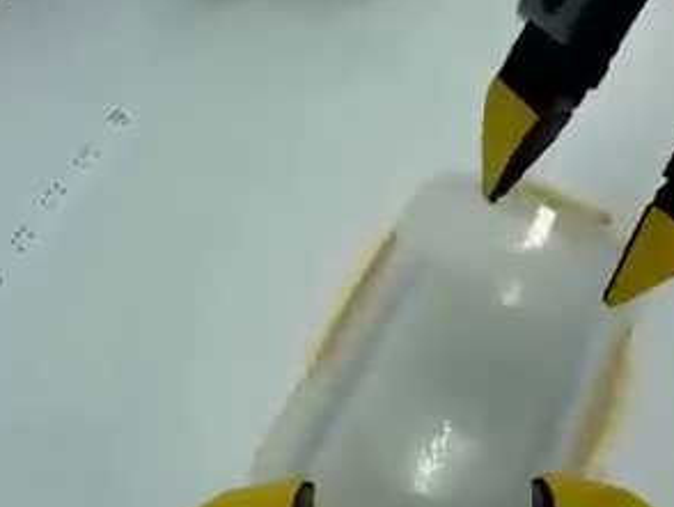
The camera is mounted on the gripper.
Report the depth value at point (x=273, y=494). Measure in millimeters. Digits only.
97
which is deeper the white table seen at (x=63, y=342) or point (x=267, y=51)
point (x=267, y=51)
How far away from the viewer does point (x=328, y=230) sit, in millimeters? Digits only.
287
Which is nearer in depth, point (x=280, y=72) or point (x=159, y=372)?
point (x=159, y=372)
